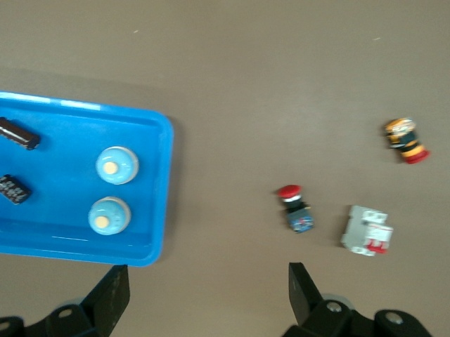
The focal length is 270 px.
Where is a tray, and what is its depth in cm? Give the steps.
Pixel: (158, 182)
Edge pixels: (72, 260), (88, 103)
Apparent span = √((88 - 72)² + (260 - 103)²) = 158 px
Physical span ≈ 26.0 cm
Distance from the camera = focal length · physical span / apparent span = 270 · 26.0 / 158 = 44.4 cm
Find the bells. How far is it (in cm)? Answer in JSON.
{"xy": [117, 165], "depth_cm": 42.1}
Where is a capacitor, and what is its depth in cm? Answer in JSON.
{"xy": [17, 134], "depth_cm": 42.6}
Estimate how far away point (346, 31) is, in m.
0.45
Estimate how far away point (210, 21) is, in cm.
44.4
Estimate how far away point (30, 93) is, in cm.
44.7
